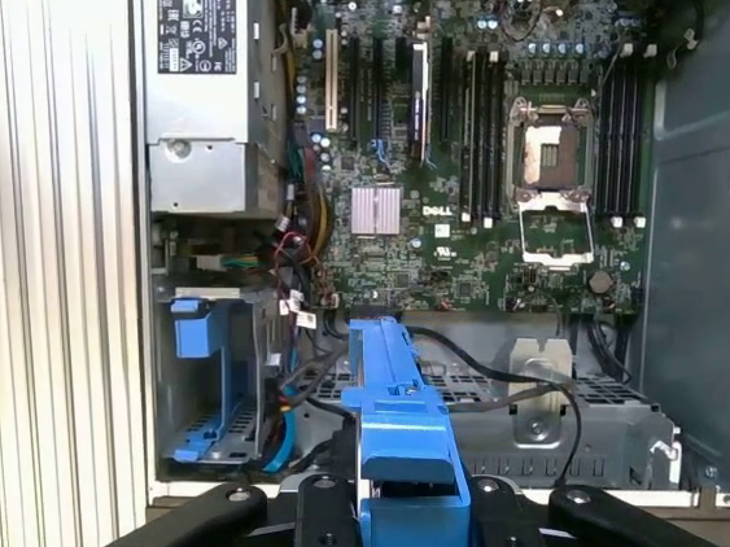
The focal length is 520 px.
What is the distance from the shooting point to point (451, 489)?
0.106m

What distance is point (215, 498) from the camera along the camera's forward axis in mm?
103

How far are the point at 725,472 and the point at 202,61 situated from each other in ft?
1.472

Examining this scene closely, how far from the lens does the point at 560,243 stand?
1.582 ft

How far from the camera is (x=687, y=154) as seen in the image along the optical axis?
427 millimetres

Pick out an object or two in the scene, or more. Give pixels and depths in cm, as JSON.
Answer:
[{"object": "disk", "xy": [397, 406], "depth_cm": 12.0}]

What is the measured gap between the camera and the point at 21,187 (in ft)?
1.664

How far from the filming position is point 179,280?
36.1 centimetres

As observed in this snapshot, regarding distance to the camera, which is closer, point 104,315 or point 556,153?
point 556,153

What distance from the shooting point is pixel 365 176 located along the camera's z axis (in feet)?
1.566

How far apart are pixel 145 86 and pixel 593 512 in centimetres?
33.6

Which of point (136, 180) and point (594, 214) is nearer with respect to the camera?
point (136, 180)

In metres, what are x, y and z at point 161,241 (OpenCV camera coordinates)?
(-0.143, -0.022, 0.357)

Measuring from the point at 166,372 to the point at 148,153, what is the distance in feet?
0.505

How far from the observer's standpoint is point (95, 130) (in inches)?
19.91

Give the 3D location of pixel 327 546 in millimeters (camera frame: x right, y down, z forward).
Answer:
(-7, 48, 87)

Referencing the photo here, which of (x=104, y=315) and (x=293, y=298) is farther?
(x=104, y=315)

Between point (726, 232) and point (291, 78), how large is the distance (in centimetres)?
36.8
